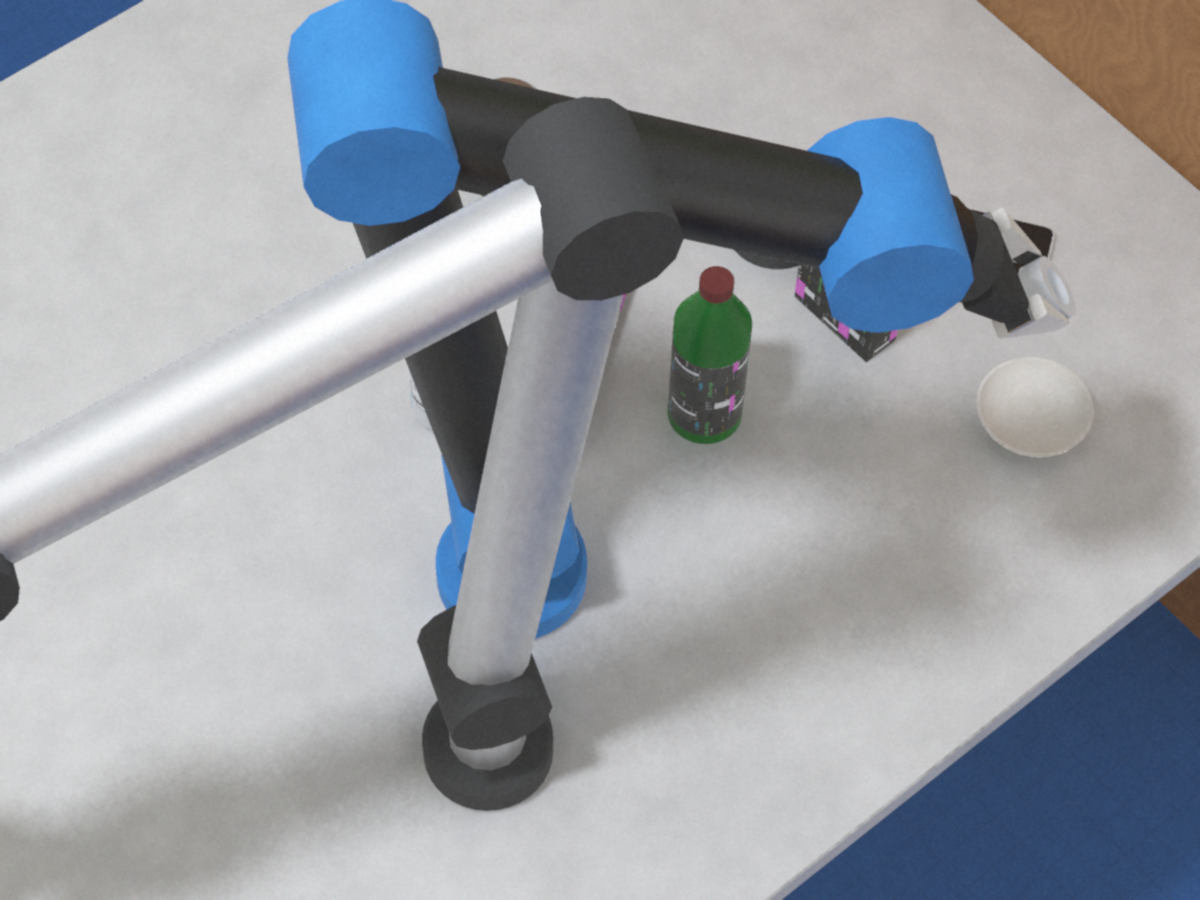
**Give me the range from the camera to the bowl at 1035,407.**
The camera is 232 cm from the bowl at 1035,407.

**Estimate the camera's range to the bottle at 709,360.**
218 cm, roughly.

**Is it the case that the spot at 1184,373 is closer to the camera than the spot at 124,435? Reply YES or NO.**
NO

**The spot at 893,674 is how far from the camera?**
Looks like 218 cm.

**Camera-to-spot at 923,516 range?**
About 226 cm.

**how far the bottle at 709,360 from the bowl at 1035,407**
Somewhere around 34 cm.

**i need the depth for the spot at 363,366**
152 cm.

